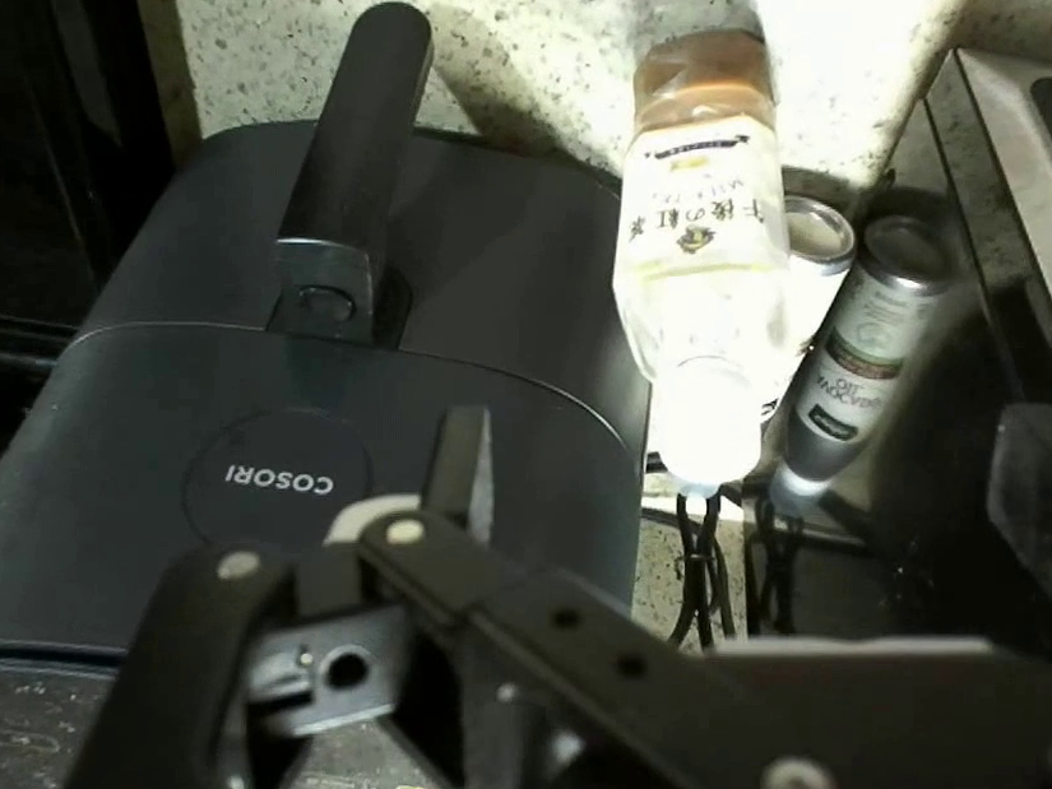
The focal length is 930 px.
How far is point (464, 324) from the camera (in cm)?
36.4
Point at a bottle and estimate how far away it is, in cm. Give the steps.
Location: (699, 273)
Opposite edges: (615, 266), (787, 258)
Span in pixels = sqrt((787 - 615)^2 + (266 - 258)^2) = 172 px
Physical span: about 5.6 cm
Depth = focal length * physical span / span in pixels = 930 * 5.6 / 172 = 30.3 cm
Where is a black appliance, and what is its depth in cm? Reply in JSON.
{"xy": [353, 305], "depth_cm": 33.5}
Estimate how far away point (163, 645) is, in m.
0.093
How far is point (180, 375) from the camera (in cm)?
33.4
